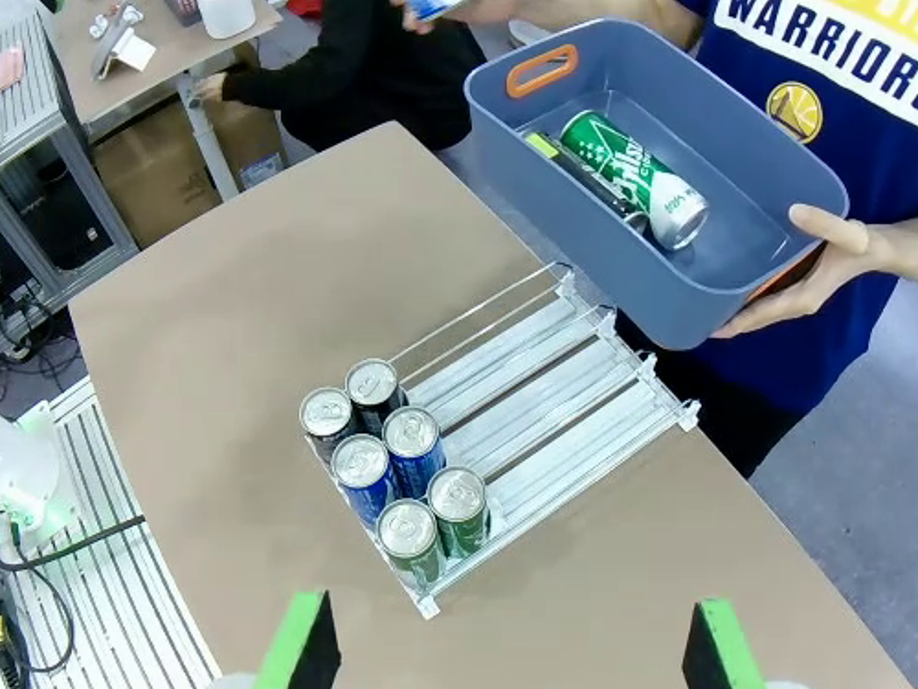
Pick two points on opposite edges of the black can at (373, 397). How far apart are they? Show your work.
Actual size: about 4.8 cm
Endpoints: (355, 406), (400, 386)
Size in the image = sqrt((400 - 355)^2 + (406 - 386)^2) = 49 px
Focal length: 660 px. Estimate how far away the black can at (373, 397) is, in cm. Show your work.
Depth = focal length * actual size / size in the image = 660 * 4.8 / 49 = 64.7 cm
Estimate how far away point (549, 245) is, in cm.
201.0
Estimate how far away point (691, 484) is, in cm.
72.0
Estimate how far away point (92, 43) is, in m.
1.375
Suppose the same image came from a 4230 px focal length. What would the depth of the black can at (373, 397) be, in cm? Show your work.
Depth = focal length * actual size / size in the image = 4230 * 4.8 / 49 = 414.4 cm
